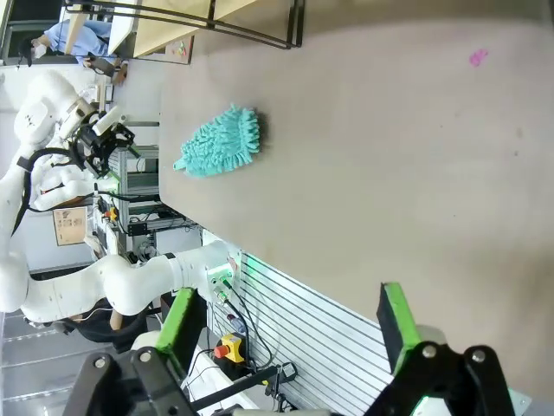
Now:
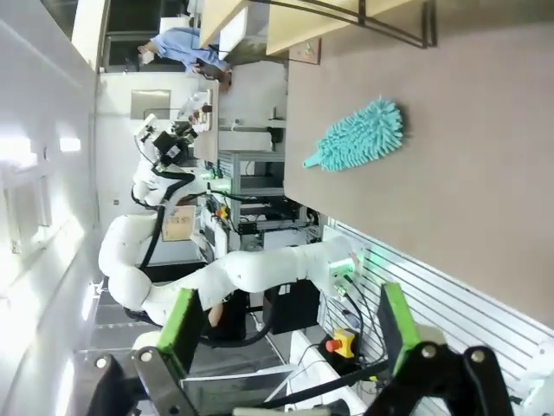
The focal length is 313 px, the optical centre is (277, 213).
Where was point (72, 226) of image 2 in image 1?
out of view
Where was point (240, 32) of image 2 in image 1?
[127, 25]
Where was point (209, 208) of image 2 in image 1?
[100, 208]
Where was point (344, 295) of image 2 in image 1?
[225, 301]
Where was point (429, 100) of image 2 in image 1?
[290, 104]
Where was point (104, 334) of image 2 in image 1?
[14, 347]
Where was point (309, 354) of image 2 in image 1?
[200, 360]
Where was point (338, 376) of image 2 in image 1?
[230, 381]
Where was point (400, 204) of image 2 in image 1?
[261, 214]
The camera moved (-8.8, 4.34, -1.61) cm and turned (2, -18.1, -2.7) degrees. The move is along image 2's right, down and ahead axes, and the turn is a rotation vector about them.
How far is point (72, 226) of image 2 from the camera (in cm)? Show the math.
Match in image 1: out of view, so can't triangulate
Estimated depth ≈ 361.7 cm
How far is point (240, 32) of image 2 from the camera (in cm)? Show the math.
Match in image 1: (127, 25)
Lens distortion: too large to triangulate
Estimated depth ≈ 169.6 cm
